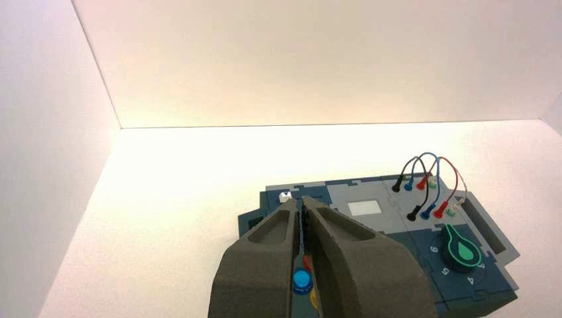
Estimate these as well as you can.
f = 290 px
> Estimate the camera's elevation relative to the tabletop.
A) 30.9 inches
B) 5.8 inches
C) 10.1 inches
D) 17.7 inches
D
